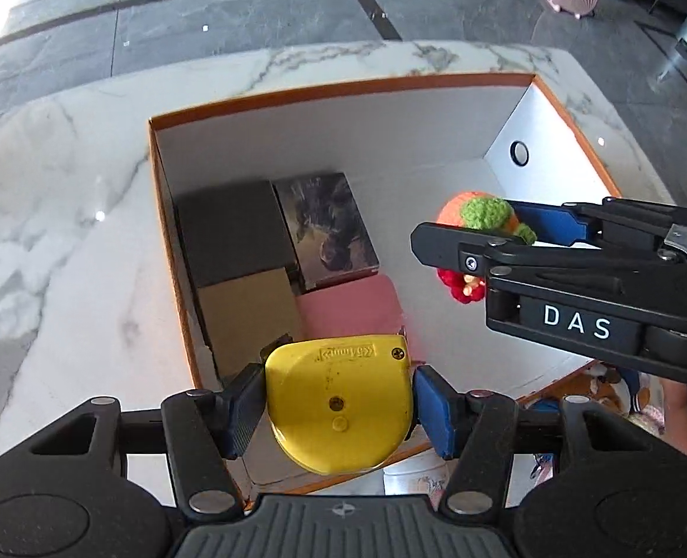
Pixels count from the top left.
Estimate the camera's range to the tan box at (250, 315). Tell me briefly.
Around 26.1cm.
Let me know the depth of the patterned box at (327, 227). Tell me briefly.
Roughly 31.9cm.
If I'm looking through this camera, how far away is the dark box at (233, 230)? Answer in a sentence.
It's roughly 29.3cm from the lens.
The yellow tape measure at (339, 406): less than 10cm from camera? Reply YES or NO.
NO
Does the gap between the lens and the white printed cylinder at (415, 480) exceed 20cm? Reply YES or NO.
YES
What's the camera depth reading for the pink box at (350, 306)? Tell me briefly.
30.1cm.
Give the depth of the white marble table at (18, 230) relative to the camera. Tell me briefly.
Depth: 30.2cm.
